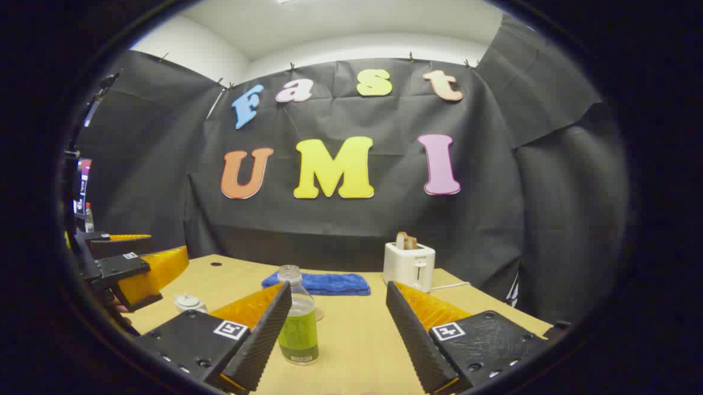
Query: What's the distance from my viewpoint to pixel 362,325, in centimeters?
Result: Somewhere near 33.6 cm.
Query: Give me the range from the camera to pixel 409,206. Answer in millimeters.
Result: Roughly 730 mm.
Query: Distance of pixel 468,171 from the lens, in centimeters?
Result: Looks like 69.3 cm.
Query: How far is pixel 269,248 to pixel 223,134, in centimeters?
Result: Looks like 90.1 cm.
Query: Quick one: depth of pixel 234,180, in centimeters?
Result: The depth is 89.9 cm.
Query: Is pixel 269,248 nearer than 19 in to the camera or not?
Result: No.
